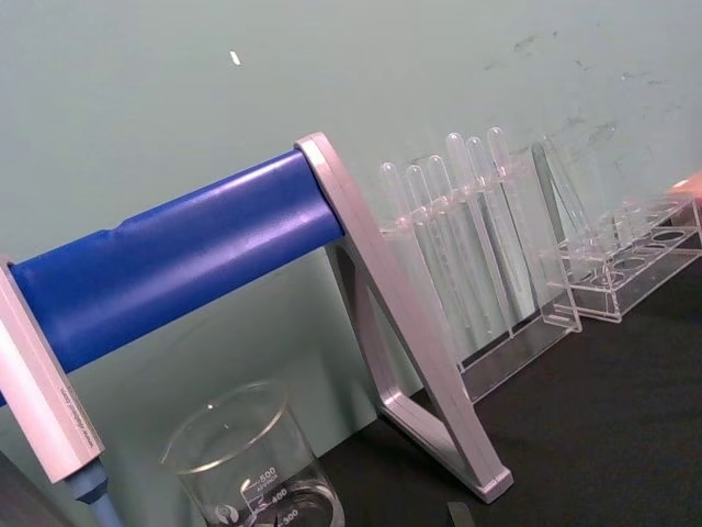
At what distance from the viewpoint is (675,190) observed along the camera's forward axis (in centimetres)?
69.4

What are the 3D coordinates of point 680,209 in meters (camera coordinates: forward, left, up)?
(0.620, -0.475, 0.069)

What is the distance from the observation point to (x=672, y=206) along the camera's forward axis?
63.8cm

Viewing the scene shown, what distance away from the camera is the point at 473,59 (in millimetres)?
547

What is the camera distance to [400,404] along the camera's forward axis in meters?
0.463

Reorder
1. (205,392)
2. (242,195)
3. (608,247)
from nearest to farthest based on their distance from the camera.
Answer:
(242,195), (205,392), (608,247)

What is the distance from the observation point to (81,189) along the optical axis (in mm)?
398

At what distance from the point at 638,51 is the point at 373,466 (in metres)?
0.709

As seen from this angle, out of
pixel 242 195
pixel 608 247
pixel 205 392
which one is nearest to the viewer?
pixel 242 195

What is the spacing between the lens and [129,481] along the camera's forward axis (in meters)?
0.421

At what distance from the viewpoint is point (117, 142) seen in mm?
407

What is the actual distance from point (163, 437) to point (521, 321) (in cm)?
44.1

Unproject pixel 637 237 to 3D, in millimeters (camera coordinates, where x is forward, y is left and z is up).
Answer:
(624, -415, 28)

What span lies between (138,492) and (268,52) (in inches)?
18.39

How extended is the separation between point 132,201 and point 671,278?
0.627m

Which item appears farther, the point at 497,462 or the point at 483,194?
the point at 483,194

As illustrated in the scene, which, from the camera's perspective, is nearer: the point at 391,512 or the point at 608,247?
the point at 391,512

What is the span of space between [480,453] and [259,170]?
28.4 centimetres

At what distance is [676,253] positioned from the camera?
582 millimetres

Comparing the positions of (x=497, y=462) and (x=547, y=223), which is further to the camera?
(x=547, y=223)

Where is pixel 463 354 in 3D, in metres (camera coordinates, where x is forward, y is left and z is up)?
(0.538, -0.138, -0.121)

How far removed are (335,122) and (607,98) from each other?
1.431 ft

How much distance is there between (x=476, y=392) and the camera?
1.599 ft
